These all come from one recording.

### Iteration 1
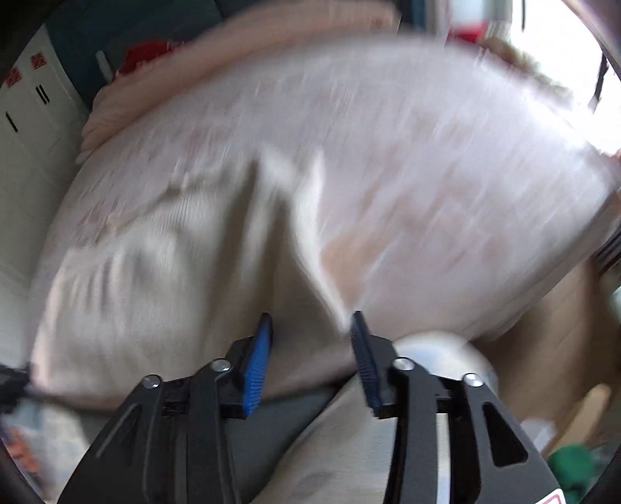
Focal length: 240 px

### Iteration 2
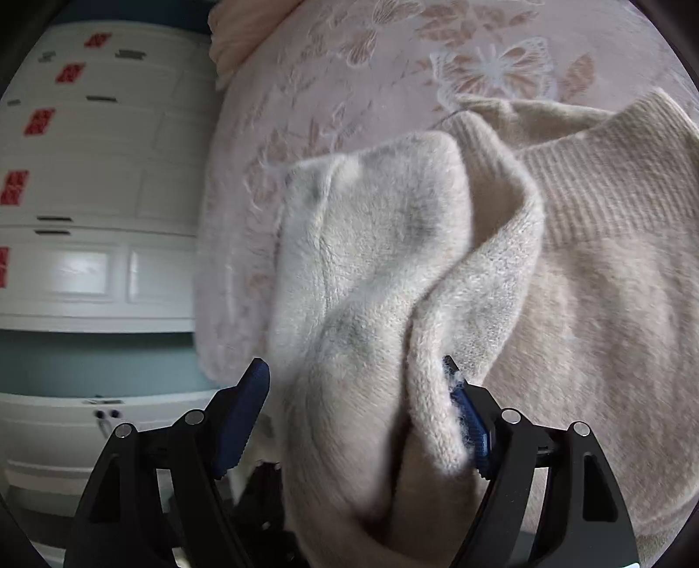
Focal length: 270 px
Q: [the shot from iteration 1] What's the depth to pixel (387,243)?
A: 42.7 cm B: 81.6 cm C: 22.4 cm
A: C
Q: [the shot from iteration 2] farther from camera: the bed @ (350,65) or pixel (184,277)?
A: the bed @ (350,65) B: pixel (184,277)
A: B
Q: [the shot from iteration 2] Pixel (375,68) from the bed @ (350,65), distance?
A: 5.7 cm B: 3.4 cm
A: A
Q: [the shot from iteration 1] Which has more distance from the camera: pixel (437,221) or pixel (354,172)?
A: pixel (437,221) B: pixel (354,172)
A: B
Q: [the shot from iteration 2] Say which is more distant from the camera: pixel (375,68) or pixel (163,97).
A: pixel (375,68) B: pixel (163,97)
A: B
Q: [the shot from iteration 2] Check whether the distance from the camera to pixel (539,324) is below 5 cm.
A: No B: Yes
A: A
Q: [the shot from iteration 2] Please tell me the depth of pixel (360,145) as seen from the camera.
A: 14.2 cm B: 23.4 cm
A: B
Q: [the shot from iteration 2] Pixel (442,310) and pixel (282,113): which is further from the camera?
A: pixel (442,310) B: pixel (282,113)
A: B
